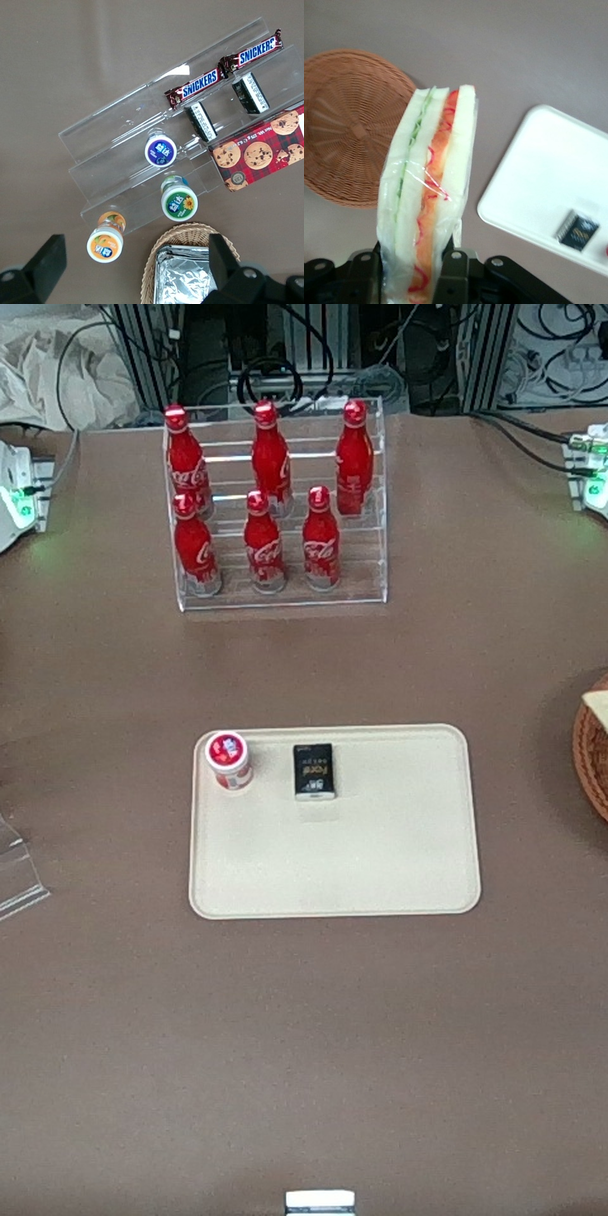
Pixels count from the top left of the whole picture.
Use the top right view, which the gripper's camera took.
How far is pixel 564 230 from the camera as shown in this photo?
1.708 feet

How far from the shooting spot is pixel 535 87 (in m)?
0.46

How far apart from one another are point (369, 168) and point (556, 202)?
0.40m

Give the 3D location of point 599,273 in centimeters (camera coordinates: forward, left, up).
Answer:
(55.6, -32.2, -27.5)

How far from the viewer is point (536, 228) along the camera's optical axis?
1.748 feet

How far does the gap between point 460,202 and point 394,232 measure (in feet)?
0.12

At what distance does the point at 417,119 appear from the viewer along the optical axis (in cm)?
15.0

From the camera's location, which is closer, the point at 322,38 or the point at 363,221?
the point at 322,38

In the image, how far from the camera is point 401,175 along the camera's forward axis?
124 millimetres

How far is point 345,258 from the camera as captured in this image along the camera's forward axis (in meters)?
0.58

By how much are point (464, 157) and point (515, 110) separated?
36.5 centimetres

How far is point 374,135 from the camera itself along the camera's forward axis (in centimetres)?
48.5

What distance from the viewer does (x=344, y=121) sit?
48.0cm

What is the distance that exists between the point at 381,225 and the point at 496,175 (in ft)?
1.31

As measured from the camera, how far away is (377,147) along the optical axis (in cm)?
49.1

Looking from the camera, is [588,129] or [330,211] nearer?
[588,129]

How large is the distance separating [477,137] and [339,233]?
39.4 centimetres

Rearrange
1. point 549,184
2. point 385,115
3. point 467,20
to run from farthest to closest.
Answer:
1. point 549,184
2. point 385,115
3. point 467,20

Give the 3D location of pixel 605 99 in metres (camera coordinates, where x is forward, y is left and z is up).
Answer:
(0.458, -0.275, 0.096)

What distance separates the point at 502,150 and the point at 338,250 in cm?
45.4

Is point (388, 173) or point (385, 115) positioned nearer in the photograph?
point (388, 173)

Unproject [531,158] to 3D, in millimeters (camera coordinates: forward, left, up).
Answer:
(492, -150, -12)

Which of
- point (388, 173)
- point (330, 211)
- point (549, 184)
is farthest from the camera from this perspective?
point (330, 211)
